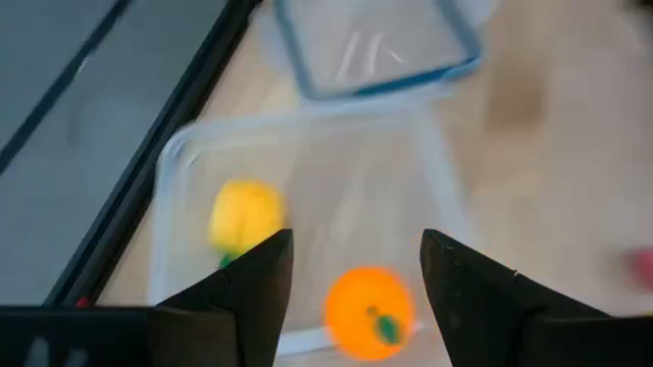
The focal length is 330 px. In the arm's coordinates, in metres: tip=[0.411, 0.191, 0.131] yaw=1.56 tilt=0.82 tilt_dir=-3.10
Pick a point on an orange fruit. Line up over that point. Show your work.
Orange fruit: pixel (369, 310)
Going straight down, the gripper lands at: (357, 288)
Gap right in the image ≈ 0.006 m
Gap up in the image ≈ -0.012 m
Image right, in the arm's axes = (cos(yaw), sin(yaw)) = (cos(1.56), sin(1.56)) = (0.011, 1.000)
Image up, in the arm's axes = (-sin(yaw), cos(yaw)) = (-1.000, 0.011)
Move = gap right × image right + gap up × image up = 0.006 × (0.011, 1.000) + (-0.012) × (-1.000, 0.011) = (0.012, 0.006) m
New position = tip + move = (0.411, 0.191) + (0.012, 0.006) = (0.423, 0.197) m
Length of the move = √(0.012² + 0.006²) = 0.013 m
Lined up already (within 0.02 m)? 0.013 < 0.02, so yes
